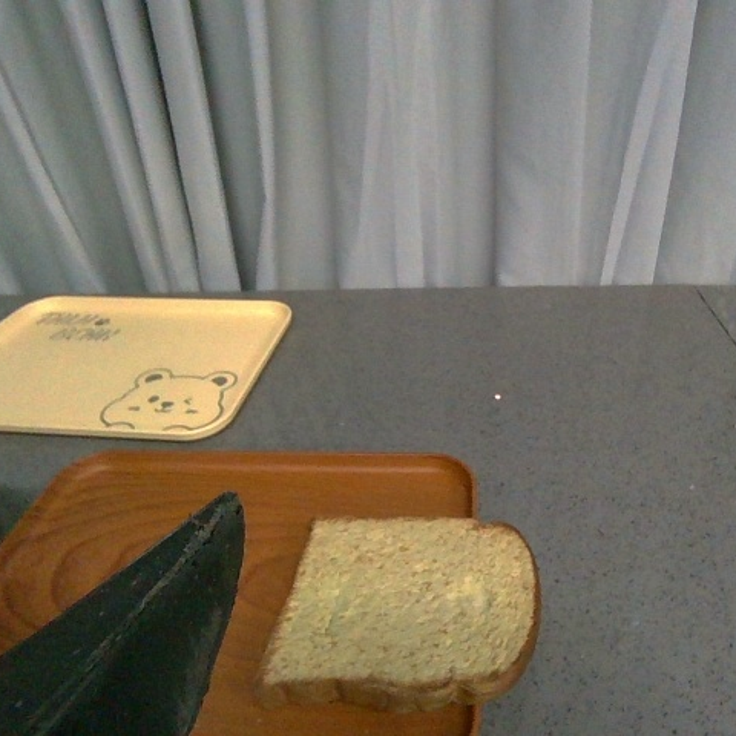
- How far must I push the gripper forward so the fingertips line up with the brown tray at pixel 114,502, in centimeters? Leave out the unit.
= 25.2
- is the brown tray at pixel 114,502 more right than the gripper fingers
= No
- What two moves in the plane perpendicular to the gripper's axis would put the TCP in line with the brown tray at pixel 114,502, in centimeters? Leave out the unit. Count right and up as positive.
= [-24.6, -22.5]
